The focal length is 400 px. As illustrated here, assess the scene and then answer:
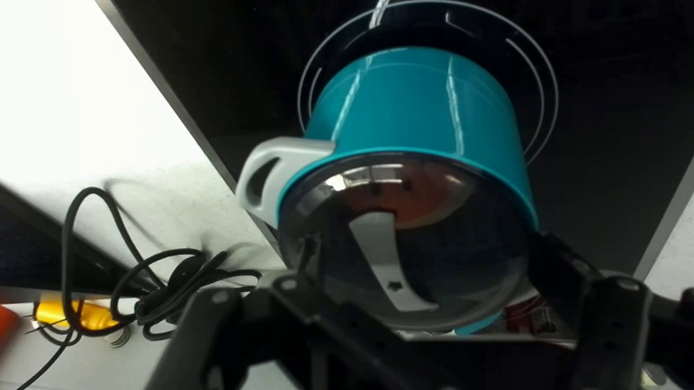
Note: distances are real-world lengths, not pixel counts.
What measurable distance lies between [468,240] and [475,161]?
3.4cm

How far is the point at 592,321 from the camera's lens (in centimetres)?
9.2

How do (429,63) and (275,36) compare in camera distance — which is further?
(275,36)

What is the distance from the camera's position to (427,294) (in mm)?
170

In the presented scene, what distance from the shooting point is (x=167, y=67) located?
0.224 m

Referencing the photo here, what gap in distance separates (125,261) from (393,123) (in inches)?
16.45

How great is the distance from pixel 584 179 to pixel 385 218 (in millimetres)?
163

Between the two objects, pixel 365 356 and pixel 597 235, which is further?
pixel 597 235

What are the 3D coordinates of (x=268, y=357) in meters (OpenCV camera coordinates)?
(-0.024, 0.048, 0.118)

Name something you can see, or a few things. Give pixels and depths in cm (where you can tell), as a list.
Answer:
- light grey strap handle [386, 260]: 15.6 cm
- clear domed lid [461, 271]
- blue pot [417, 103]: 14.8 cm

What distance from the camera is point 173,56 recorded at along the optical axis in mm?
217

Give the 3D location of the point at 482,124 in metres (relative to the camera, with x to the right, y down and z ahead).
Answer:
(0.050, -0.027, 0.149)

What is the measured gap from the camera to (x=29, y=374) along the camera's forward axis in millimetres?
653

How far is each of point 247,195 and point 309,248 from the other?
4.5 centimetres

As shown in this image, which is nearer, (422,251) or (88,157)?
(422,251)

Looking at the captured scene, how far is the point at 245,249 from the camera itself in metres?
0.383

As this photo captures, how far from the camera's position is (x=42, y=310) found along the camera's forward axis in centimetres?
56.0

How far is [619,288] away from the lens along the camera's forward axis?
0.113m
